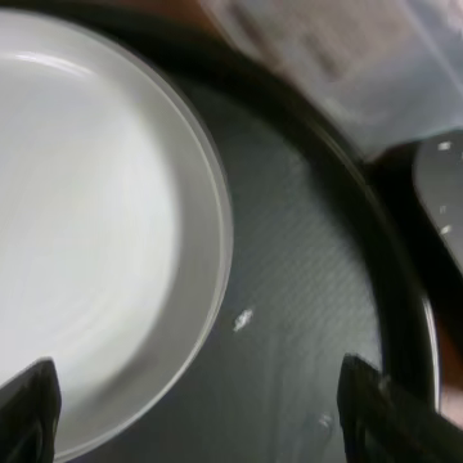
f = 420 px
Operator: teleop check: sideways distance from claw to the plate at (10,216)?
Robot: left: 8.6 cm
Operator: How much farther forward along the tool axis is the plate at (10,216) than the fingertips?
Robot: approximately 10.2 cm
